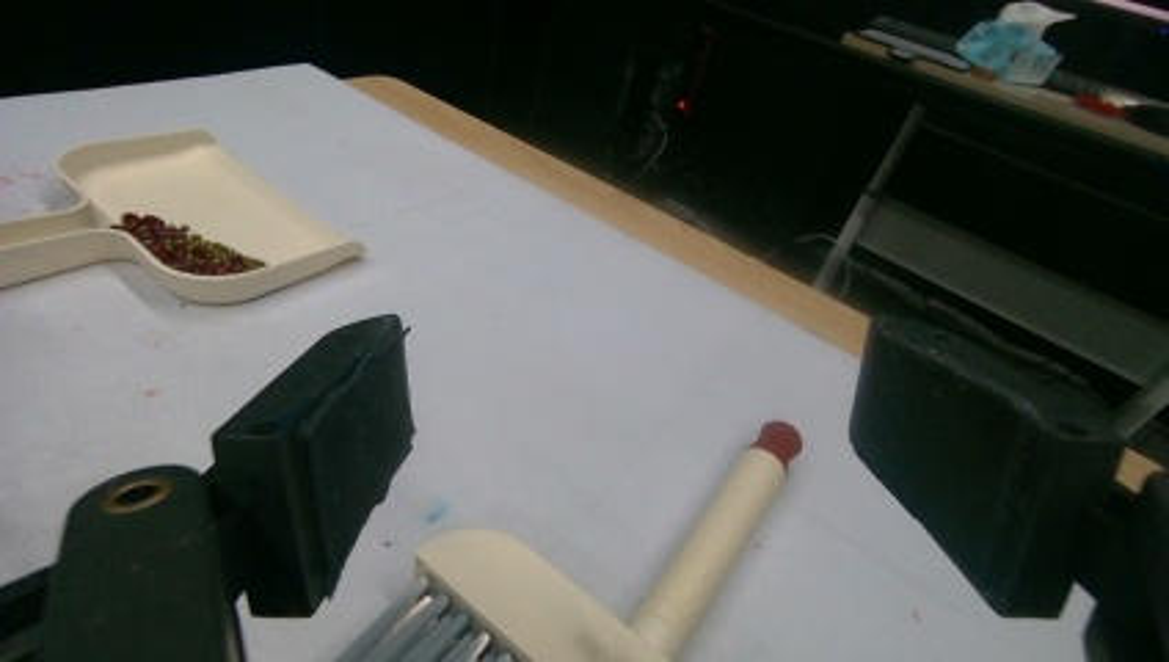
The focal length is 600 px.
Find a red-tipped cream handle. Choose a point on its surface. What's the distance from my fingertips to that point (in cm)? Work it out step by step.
Where the fingertips would meet: pixel (631, 365), depth ≈ 11.2 cm
Red-tipped cream handle: pixel (671, 610), depth ≈ 21.5 cm
Ahead = object depth - fingertip depth = 21.5 - 11.2 = 10.3 cm
Right of the fingertips ≈ 2.3 cm
Down from the fingertips ≈ 9.5 cm
Total distance = √(ahead² + right² + down²) = √(10.3² + 2.3² + 9.5²) = 14.2 cm
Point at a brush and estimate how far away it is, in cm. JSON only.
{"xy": [489, 605], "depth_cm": 19.8}
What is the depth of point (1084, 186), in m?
1.28
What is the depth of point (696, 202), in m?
2.03
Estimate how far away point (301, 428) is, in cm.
6.7
